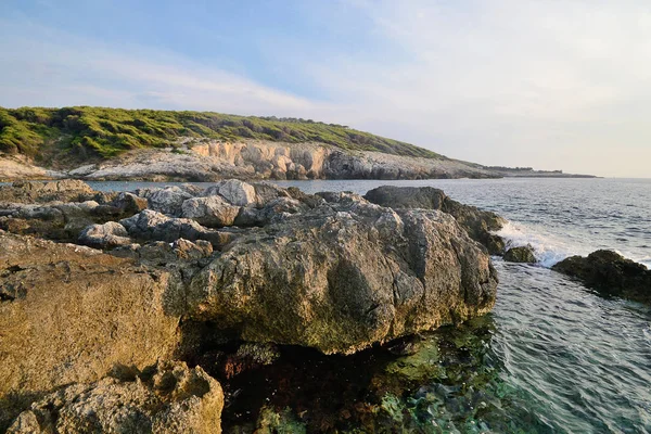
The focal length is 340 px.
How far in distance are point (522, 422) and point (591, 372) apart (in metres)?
3.53

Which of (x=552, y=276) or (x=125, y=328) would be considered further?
(x=552, y=276)

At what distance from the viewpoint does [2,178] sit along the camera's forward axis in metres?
55.1

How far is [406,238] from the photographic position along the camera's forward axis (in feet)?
37.7

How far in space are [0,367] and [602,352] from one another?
14.7 metres

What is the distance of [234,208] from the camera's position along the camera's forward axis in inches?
779

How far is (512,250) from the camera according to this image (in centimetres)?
2091

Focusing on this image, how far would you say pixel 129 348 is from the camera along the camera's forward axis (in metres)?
7.29

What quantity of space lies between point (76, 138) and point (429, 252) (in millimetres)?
89976

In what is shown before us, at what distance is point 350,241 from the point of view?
1039cm

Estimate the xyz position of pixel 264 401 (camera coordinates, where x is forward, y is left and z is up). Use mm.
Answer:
(7609, 1360, -4103)

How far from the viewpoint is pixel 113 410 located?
5609 millimetres

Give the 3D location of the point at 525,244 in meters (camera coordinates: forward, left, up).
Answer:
(22.45, -13.10, -1.81)

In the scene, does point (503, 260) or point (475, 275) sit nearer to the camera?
point (475, 275)

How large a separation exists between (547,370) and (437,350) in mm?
2887

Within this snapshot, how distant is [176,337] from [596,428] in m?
9.75

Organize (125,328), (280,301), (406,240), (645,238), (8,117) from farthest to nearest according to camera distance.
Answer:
1. (8,117)
2. (645,238)
3. (406,240)
4. (280,301)
5. (125,328)

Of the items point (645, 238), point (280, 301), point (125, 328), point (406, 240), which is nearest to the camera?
point (125, 328)

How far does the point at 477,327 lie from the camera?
11695 mm

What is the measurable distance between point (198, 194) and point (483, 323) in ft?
63.0

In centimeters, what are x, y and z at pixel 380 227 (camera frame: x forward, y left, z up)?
(1154, -184, -35)

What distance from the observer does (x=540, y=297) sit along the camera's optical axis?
14.8 m

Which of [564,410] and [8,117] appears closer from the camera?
[564,410]
